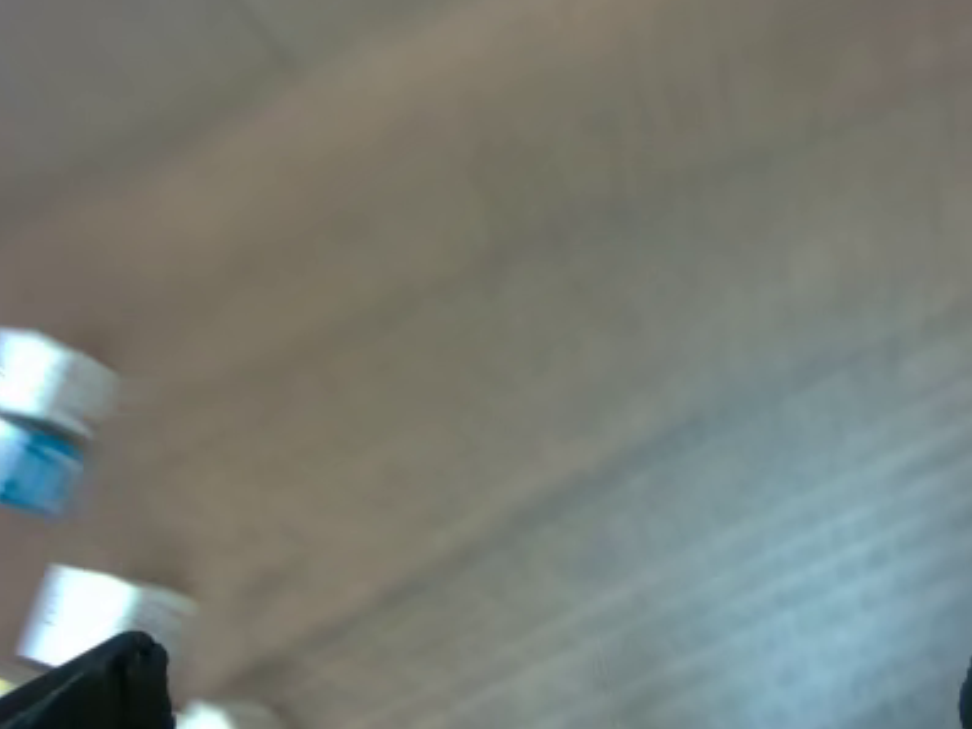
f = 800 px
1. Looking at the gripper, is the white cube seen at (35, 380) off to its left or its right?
left
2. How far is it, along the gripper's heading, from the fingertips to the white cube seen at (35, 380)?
~0.226 m
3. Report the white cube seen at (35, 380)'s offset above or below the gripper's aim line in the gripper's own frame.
down 0.062 m
